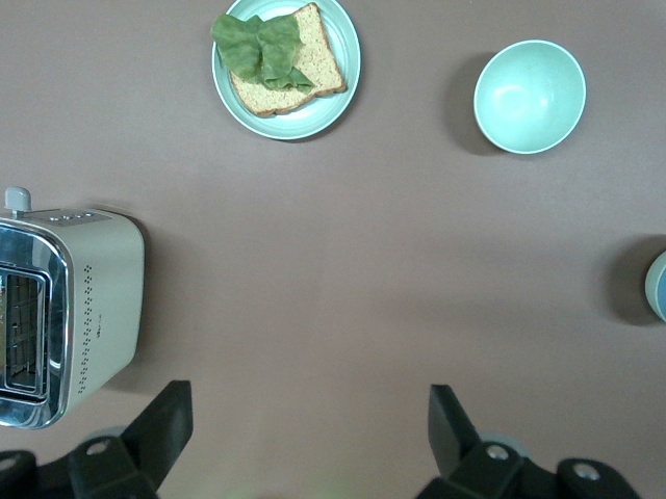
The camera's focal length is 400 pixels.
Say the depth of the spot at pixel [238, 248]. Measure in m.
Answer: 0.608m
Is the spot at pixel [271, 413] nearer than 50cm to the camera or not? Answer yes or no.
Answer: no
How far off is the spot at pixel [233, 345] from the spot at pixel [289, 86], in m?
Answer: 0.395m
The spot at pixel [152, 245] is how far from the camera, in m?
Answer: 0.615m
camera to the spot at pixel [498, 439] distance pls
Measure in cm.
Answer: 63.7cm
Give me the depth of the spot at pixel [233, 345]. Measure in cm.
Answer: 63.6cm
